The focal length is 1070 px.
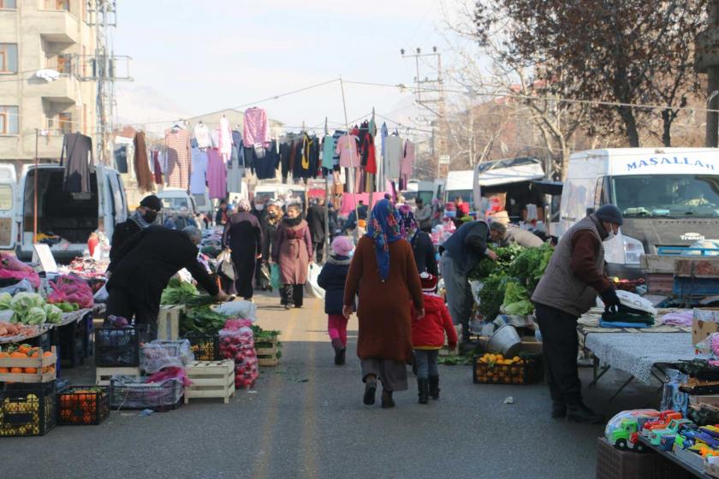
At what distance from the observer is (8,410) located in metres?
8.97

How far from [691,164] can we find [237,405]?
10.8 metres

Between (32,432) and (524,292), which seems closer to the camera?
(32,432)

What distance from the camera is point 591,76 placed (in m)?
27.6

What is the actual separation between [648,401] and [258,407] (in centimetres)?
380

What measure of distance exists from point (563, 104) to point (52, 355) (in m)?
27.0

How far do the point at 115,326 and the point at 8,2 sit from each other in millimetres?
44320

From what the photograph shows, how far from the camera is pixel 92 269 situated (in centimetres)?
1678

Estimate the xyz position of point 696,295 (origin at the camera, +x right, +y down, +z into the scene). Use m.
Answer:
(3.74, 0.62, 11.85)

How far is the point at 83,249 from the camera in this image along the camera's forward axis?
20594mm

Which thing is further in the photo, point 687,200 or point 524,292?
point 687,200

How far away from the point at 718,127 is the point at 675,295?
16.2m

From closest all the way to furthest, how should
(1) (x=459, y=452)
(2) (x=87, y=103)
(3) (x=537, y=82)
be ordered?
1. (1) (x=459, y=452)
2. (3) (x=537, y=82)
3. (2) (x=87, y=103)

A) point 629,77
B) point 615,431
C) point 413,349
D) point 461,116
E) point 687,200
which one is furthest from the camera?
point 461,116

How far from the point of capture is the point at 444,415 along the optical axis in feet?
32.4

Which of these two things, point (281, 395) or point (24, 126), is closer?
point (281, 395)

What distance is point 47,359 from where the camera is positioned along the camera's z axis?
970 cm

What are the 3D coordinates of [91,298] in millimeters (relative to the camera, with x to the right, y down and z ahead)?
(-3327, 738, 13219)

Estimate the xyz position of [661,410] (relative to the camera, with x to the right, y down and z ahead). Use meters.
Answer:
(1.98, 1.13, 7.00)

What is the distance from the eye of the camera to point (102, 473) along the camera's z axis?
764cm

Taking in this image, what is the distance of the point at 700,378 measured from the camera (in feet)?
22.0

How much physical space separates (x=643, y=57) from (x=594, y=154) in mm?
8398

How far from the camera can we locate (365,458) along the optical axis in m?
8.11
